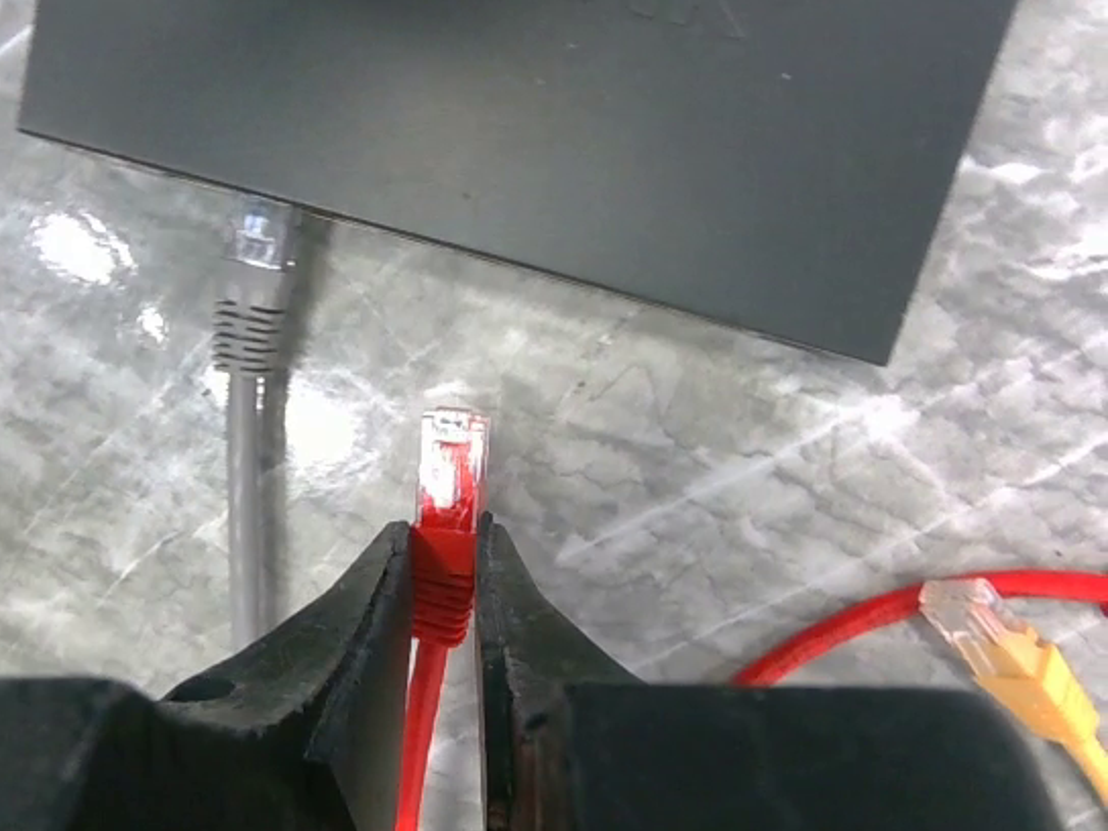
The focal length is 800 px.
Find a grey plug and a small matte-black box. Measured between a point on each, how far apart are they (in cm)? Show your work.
Grey plug: pixel (255, 235), depth ≈ 15.1 cm
Small matte-black box: pixel (518, 123), depth ≈ 13.5 cm
Offset in the image plane ≈ 5.1 cm
Depth offset = 15.1 - 13.5 = 1.6 cm
Straight-line distance = √(offset in the image plane² + depth offset²) = √(5.1² + 1.6²) = 5.3 cm
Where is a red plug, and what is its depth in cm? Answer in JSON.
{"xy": [453, 469], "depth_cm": 14.3}
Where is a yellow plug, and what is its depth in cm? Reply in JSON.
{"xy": [1005, 658], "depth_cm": 15.5}
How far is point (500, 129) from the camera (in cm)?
13.6
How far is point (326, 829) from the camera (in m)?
0.064
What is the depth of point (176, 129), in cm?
13.8
